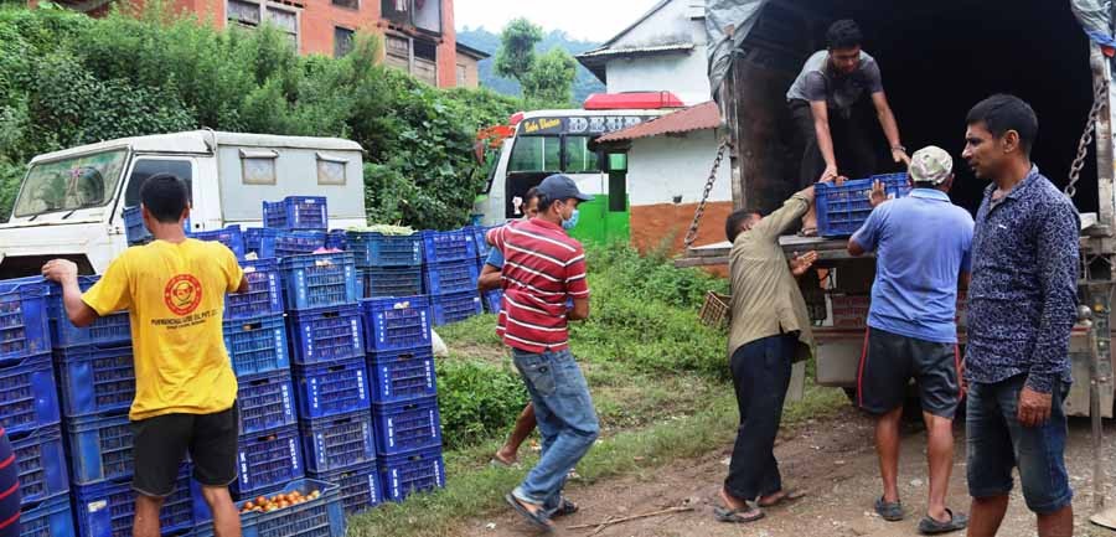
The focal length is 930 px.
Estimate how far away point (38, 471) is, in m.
4.195
